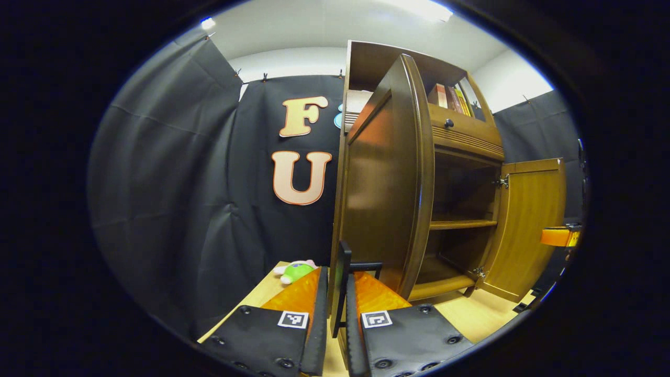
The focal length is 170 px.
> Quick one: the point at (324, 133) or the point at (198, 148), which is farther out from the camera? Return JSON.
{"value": "point at (324, 133)"}
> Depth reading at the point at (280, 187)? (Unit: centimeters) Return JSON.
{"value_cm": 93.1}
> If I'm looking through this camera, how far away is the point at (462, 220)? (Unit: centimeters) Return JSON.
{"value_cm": 48.4}
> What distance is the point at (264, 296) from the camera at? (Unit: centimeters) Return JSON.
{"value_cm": 47.6}
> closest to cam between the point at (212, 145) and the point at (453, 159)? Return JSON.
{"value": "point at (453, 159)"}
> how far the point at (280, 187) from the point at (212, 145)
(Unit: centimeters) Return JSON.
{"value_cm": 49.6}
